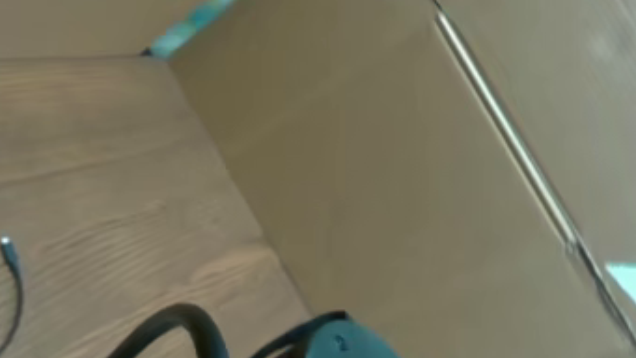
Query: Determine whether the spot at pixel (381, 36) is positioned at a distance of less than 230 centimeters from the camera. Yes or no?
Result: yes
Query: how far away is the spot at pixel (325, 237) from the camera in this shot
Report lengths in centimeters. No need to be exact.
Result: 107 centimeters
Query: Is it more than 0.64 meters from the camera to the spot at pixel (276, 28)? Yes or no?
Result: yes
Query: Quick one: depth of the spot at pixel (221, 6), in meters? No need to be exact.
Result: 1.05 meters
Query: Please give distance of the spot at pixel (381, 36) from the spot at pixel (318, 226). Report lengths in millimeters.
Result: 333 millimeters
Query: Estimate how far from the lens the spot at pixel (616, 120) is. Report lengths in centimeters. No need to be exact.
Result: 88 centimeters
